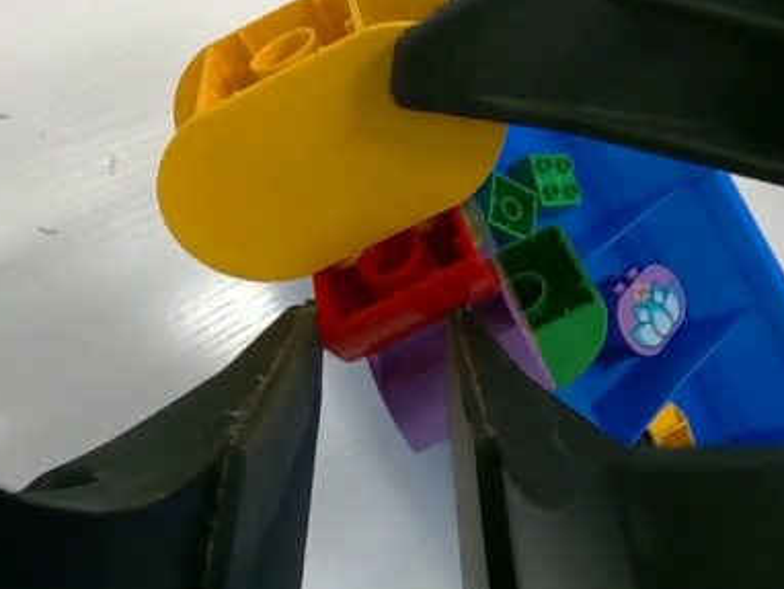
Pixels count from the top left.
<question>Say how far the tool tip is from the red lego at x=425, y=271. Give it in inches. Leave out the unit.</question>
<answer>0.5</answer>
